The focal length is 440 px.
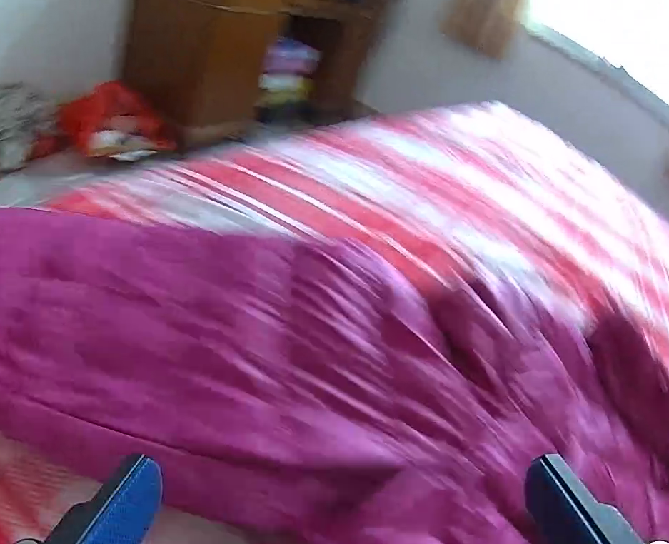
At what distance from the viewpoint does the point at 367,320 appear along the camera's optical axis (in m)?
0.188

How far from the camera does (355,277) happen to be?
0.206 m

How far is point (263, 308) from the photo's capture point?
0.600 feet

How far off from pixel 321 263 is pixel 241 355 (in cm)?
6.4

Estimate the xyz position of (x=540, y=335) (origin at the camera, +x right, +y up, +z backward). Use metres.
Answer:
(0.122, -0.035, -0.238)

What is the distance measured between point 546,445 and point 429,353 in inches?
3.30

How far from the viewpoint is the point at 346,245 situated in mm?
226

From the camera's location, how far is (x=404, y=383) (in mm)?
170

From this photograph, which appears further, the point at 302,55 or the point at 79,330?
the point at 302,55

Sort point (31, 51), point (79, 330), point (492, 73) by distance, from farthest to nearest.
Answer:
point (492, 73)
point (31, 51)
point (79, 330)

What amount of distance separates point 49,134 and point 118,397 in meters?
1.537

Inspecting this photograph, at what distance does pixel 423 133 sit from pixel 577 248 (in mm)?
258

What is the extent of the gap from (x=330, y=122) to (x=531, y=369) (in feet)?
6.929

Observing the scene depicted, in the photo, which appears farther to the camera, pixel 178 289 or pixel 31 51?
pixel 31 51

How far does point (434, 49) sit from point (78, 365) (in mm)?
2199

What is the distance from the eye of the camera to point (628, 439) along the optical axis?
229mm

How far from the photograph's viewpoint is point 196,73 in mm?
1295

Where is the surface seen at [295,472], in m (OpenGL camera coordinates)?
(-0.013, -0.066, -0.134)

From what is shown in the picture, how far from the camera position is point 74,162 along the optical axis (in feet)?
4.198

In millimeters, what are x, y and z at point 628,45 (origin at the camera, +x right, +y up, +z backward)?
(1332, 1109, -1499)

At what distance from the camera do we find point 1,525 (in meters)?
0.101

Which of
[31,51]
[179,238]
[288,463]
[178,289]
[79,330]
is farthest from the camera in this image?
[31,51]

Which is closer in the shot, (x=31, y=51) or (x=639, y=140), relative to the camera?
(x=31, y=51)
